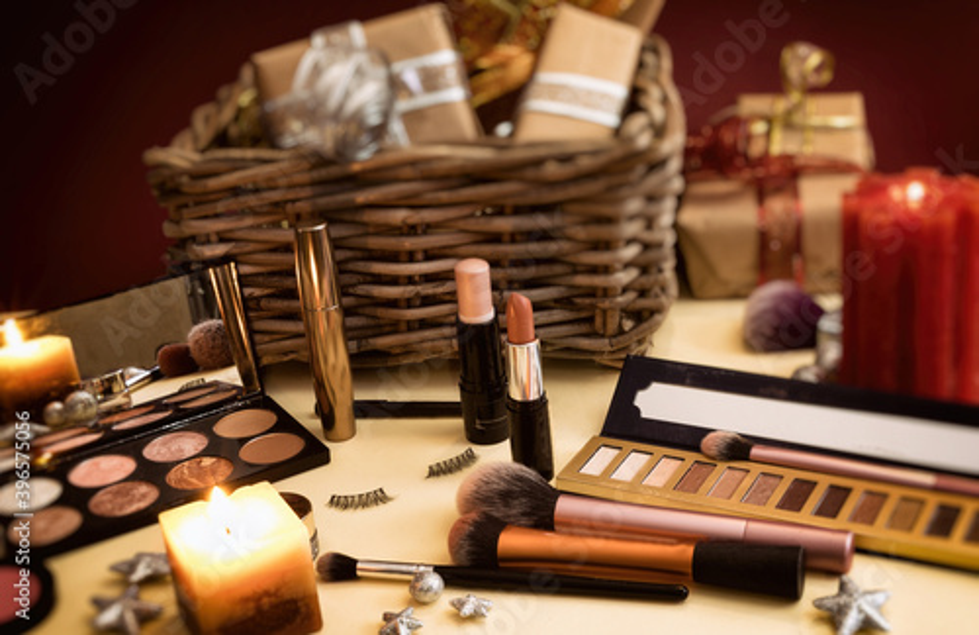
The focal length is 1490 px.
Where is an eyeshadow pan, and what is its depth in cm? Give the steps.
Position in the image: (49, 526)
Endpoints: (8, 537), (81, 516)
Apparent span = √((81 − 8)² + (537 − 516)²) = 76 px
Physical span ≈ 3.7 cm
Depth = focal length × physical span ÷ apparent span = 1490 × 3.7 ÷ 76 = 72.5 cm
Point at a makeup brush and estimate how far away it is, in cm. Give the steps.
Position in the image: (633, 518)
Endpoints: (461, 490), (852, 549)
Apparent span = √((852 − 461)² + (549 − 490)²) = 395 px
Physical span ≈ 18.7 cm
Depth = focal length × physical span ÷ apparent span = 1490 × 18.7 ÷ 395 = 70.5 cm
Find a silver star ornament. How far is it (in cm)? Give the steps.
Position in the image: (143, 567)
Endpoints: (112, 569), (169, 563)
Apparent span = √((169 − 112)² + (569 − 563)²) = 57 px
Physical span ≈ 2.7 cm
Depth = focal length × physical span ÷ apparent span = 1490 × 2.7 ÷ 57 = 70.6 cm
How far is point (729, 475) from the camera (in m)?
0.727
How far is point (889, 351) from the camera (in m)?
0.650
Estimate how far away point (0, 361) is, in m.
0.742
